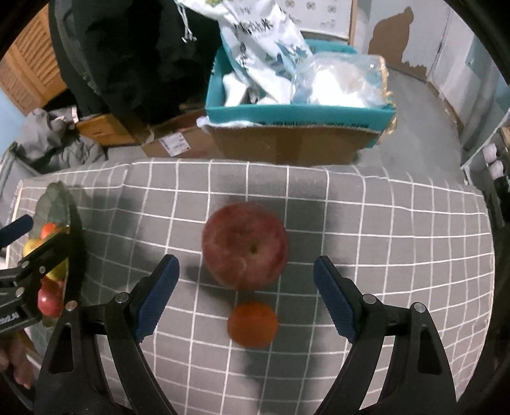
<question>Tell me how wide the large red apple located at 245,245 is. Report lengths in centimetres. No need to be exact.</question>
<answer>6 cm</answer>
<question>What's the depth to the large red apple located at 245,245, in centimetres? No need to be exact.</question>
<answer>14 cm</answer>
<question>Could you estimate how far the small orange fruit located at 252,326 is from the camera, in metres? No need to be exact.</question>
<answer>0.14 m</answer>
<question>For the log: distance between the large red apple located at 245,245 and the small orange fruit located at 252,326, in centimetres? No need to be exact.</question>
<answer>7 cm</answer>
